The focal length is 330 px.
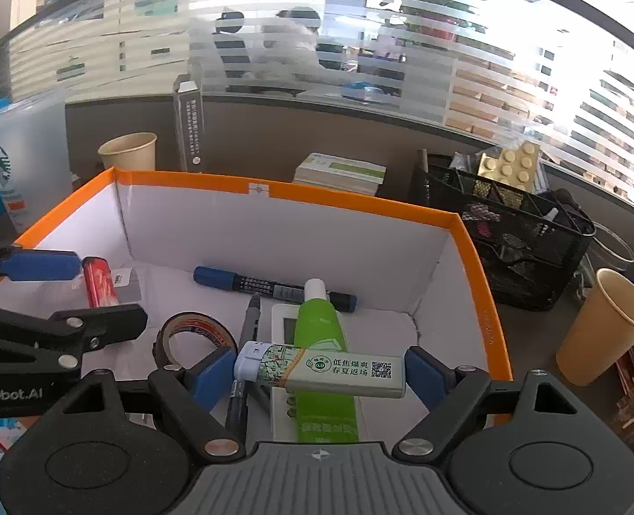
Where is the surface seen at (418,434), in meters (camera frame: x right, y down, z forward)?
(0.021, 0.036, 0.059)

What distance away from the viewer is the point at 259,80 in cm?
36.0

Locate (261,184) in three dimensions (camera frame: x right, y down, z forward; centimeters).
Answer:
(-3.9, -5.1, 22.6)

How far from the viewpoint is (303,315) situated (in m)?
0.215

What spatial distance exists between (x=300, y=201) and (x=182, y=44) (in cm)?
32.2

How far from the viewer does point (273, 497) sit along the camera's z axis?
0.042 metres

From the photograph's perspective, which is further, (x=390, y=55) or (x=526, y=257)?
(x=390, y=55)

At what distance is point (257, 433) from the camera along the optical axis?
17.8 cm

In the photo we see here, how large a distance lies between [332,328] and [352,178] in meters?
0.190

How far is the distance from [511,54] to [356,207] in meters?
0.265

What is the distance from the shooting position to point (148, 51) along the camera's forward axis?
360mm

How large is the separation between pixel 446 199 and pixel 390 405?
18.8cm

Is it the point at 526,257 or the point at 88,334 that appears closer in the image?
the point at 88,334

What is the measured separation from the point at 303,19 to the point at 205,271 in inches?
11.63

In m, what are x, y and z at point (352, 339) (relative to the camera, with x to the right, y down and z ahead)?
(0.027, 0.063, 0.249)

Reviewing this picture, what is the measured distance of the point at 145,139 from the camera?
0.360m

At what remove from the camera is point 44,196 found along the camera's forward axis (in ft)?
1.062

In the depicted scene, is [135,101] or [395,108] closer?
[395,108]

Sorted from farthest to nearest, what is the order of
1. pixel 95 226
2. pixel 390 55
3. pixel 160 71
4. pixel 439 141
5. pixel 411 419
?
pixel 160 71
pixel 439 141
pixel 390 55
pixel 95 226
pixel 411 419

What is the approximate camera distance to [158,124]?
1.352 feet

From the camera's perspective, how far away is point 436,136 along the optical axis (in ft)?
1.105

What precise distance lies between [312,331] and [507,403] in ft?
0.449

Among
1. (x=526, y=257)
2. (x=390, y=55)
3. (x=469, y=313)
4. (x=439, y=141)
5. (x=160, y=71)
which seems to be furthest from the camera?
(x=160, y=71)
